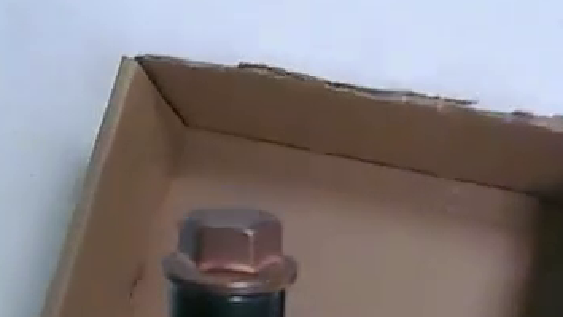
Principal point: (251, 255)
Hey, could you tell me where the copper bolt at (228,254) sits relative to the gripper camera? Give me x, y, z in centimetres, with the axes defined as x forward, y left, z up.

(11.7, 0.3, 0.0)

